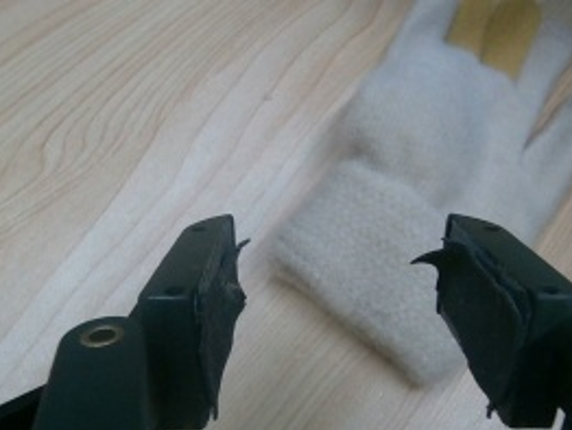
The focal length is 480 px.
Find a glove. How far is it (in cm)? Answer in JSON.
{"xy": [448, 156], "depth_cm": 17.2}
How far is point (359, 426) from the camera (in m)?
0.15
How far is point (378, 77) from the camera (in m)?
0.18
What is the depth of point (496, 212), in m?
0.19
